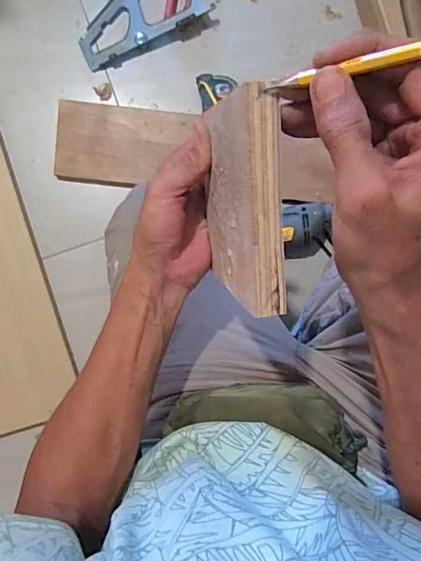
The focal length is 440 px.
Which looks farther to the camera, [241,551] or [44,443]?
[44,443]

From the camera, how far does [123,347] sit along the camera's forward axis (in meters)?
0.394

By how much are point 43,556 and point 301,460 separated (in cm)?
19.4

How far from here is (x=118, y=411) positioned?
39.0 centimetres

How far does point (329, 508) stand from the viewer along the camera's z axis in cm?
28.0

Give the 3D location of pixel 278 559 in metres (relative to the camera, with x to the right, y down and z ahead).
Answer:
(0.037, 0.153, 0.231)

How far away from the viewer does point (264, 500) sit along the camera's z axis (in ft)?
1.036

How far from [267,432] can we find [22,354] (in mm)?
568

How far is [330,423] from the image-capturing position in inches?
16.31

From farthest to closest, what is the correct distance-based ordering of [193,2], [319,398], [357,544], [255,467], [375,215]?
[193,2], [319,398], [255,467], [357,544], [375,215]

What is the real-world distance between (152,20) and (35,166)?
0.320 metres

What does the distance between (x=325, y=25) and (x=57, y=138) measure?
51.1 cm

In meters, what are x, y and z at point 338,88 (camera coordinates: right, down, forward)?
(0.066, -0.098, 0.229)

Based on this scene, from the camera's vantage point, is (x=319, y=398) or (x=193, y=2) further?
(x=193, y=2)

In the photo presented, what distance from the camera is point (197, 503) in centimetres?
28.4

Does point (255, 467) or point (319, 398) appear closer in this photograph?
point (255, 467)

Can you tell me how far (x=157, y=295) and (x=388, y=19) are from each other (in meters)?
0.579

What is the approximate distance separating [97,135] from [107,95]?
0.074 m

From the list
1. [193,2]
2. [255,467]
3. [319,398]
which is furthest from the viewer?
[193,2]

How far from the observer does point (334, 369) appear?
0.491 meters

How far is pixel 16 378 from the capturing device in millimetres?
784

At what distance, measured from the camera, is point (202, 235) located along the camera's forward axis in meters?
0.411

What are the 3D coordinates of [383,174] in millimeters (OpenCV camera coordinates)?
(89, -54, 226)
